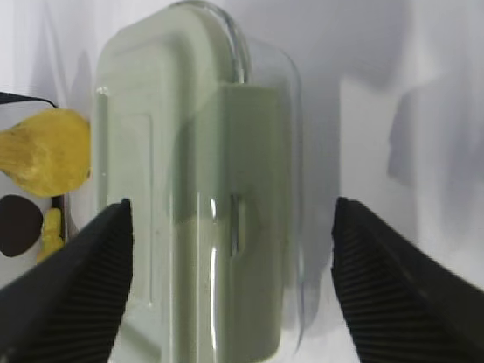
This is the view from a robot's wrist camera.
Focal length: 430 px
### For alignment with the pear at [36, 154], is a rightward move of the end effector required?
no

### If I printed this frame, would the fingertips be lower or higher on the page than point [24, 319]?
higher

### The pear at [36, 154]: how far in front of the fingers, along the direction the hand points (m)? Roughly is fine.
0.19m

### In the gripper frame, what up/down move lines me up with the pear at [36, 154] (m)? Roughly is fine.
0.07m down

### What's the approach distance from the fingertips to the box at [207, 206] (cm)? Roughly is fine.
1cm

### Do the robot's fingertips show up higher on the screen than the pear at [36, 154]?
no

